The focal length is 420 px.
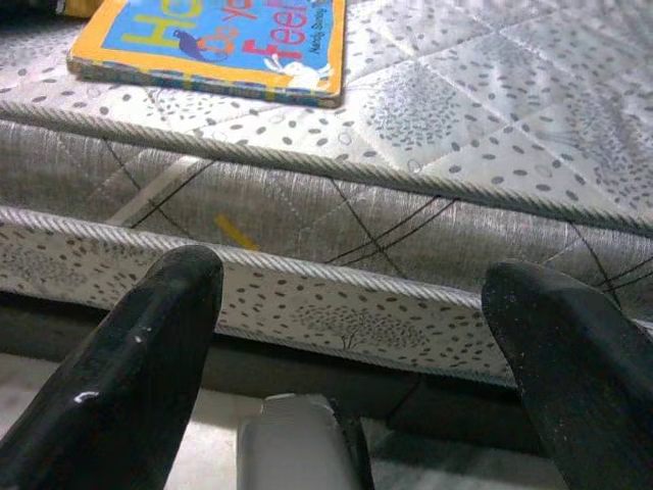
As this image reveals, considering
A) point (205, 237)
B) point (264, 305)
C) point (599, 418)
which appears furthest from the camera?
point (264, 305)

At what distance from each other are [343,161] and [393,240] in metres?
0.057

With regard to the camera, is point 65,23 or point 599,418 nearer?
point 599,418

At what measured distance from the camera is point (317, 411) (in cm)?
26.2

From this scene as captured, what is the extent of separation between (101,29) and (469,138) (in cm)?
27.4

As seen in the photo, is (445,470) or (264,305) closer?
(264,305)

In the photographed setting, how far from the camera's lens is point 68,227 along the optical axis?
0.282 meters

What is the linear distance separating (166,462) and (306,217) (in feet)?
0.640

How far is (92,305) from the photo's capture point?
15.29 inches

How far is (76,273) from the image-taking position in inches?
13.18

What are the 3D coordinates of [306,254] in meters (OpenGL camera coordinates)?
(-0.015, -0.006, -0.274)

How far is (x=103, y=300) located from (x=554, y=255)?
0.361m

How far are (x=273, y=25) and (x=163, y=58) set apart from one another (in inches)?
3.73

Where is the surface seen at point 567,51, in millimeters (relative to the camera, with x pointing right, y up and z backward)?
(209, 170, -362)

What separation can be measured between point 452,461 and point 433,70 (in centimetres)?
46.7

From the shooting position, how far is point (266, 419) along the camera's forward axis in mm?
256

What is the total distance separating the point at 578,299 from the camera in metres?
0.071

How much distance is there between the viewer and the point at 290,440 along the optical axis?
23.5cm

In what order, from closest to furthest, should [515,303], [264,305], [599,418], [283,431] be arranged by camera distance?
1. [599,418]
2. [515,303]
3. [283,431]
4. [264,305]

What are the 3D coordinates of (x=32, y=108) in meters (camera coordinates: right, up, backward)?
(-0.185, 0.085, -0.259)

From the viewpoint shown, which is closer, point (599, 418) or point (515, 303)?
point (599, 418)

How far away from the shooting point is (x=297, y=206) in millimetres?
257

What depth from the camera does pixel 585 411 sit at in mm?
64
